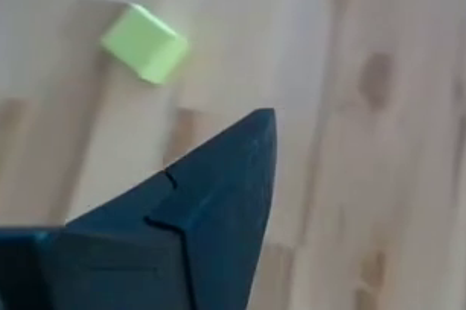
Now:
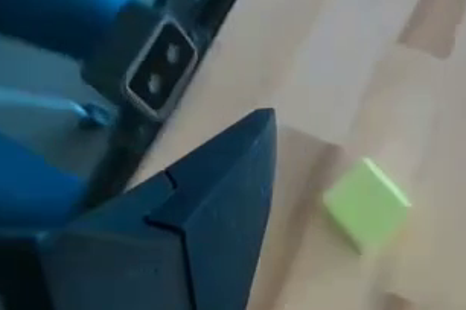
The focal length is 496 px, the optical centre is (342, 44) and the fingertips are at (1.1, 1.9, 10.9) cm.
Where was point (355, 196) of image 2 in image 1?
[134, 39]
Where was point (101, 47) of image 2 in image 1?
out of view
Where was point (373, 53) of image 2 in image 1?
out of view
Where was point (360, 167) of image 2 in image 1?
[133, 15]
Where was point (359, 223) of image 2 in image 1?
[142, 60]
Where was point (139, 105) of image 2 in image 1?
out of view
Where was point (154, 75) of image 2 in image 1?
out of view
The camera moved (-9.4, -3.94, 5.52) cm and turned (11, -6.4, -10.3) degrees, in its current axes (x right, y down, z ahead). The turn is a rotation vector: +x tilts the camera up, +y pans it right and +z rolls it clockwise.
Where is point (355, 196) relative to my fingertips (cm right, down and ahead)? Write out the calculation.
Same point in image 1: (134, 39)
Lens distortion: small
Without the rotation = (134, 39) rotated by (-11, 6.4, 10.3) degrees = (190, 102)
Shift in x = 190 - 355 = -165 px
Pixels from centre = 190 - 342 = -152 px
Depth = (focal length * move right - pixels from centre * move ahead) / shift = (496 * (-9.4) - (-152) * 5.52) / (-165) = (-4662.4 - (-839.04)) / (-165) = -3823.36 / (-165) = 23.2 cm
Right of the camera = (x - centre x) * depth / focal length = (355 - 342) * 23.2 / 496 = 0.6 cm
Down from the camera = (y - centre y) * depth / focal length = (196 - 44) * 23.2 / 496 = 7.1 cm
From the fingertips = (right, down, depth) - fingertips = (0.6, 7.1, 23.2) - (1.1, 1.9, 10.9) = (-0.5, 5.2, 12.3) cm
Between the fingers? no
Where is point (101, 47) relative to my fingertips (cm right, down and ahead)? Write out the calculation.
Same point in image 1: out of view, so can't triangulate
Estimated depth: about 23.2 cm
Right of the camera = (x - centre x) * depth / focal length = (101 - 342) * 23.2 / 496 = -11.3 cm
Down from the camera = (y - centre y) * depth / focal length = (47 - 44) * 23.2 / 496 = 0.1 cm
From the fingertips = (right, down, depth) - fingertips = (-11.3, 0.1, 23.2) - (1.1, 1.9, 10.9) = (-12.4, -1.8, 12.3) cm
Between the fingers? no
